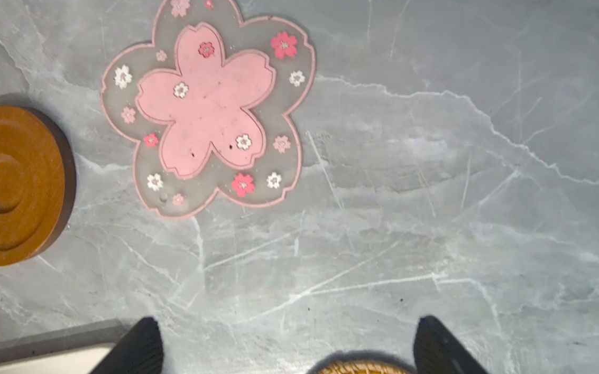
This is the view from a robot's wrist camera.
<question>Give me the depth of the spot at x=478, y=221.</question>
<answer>22.6 cm</answer>
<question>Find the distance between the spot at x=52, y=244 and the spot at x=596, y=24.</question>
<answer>38.5 cm</answer>
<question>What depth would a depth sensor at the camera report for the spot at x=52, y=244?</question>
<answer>26.4 cm</answer>
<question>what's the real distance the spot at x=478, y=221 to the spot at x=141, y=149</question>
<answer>22.7 cm</answer>
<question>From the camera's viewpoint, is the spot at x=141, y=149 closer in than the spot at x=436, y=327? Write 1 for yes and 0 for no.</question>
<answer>0</answer>
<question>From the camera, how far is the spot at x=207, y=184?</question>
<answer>24.5 cm</answer>
